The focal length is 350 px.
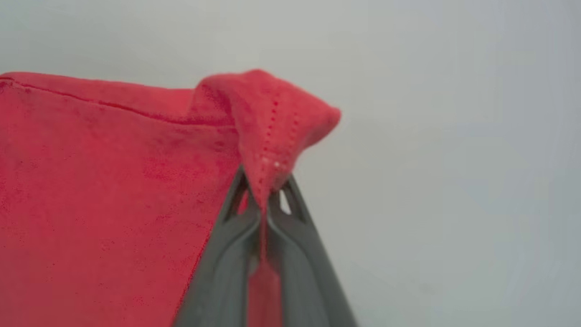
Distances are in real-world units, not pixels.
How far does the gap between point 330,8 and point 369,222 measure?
0.881 feet

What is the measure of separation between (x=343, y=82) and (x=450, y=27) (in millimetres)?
114

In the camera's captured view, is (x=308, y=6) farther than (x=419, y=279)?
No

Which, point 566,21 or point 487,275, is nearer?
point 566,21

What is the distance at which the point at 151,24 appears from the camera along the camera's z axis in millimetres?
416

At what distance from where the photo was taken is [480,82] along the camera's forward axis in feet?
1.164

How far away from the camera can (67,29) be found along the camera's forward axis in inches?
17.72

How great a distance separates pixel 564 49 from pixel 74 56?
0.573 metres

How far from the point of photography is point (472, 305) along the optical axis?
49.2cm

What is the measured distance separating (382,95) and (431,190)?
0.128 m

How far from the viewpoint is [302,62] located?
1.282 feet

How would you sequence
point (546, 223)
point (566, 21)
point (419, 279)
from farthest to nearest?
point (419, 279), point (546, 223), point (566, 21)

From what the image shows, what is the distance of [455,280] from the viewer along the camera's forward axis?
479 millimetres

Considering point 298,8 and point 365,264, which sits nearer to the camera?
point 298,8

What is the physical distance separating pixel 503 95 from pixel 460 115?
41mm

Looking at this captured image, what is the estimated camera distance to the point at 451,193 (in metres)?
0.420

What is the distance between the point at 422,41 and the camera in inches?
13.76

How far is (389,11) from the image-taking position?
0.345 metres

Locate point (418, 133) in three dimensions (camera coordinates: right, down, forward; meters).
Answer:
(0.138, -0.033, 0.397)

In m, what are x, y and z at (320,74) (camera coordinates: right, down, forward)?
(0.033, -0.099, 0.392)

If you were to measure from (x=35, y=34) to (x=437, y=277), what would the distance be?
2.166 ft

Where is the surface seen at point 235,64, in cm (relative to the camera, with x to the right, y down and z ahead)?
(-6.6, -11.8, 41.1)

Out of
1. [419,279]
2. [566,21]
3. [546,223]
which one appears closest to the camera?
[566,21]
